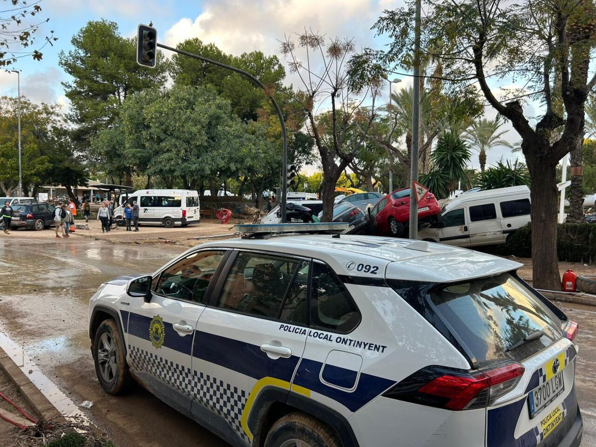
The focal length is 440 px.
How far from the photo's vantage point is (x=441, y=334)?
6.75ft

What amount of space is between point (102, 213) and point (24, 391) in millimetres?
21607

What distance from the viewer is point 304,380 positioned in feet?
7.60

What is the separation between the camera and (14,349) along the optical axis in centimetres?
546

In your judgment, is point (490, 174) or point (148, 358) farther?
point (490, 174)

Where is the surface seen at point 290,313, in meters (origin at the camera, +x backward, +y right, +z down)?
(-2.63, -0.05, 0.54)

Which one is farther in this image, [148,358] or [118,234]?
[118,234]

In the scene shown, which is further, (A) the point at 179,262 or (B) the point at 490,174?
(B) the point at 490,174

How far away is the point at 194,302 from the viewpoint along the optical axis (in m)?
3.26

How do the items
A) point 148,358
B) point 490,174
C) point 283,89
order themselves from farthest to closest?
point 283,89, point 490,174, point 148,358

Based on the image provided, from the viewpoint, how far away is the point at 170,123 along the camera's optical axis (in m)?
32.6

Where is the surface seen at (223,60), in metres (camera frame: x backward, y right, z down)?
(-41.59, -7.03, -15.35)

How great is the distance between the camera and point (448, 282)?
2221mm

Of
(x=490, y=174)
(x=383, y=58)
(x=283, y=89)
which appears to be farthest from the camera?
(x=283, y=89)

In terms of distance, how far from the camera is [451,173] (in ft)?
75.4

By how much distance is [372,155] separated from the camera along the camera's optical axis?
137 feet

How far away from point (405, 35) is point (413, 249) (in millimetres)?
9050

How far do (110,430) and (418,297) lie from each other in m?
2.87

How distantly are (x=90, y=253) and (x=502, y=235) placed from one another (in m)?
13.9

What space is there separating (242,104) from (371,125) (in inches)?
906

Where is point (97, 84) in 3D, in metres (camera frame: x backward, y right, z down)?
(-38.94, -17.65, -12.20)

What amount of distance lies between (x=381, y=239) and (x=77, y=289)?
26.6ft

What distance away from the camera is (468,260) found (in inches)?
101
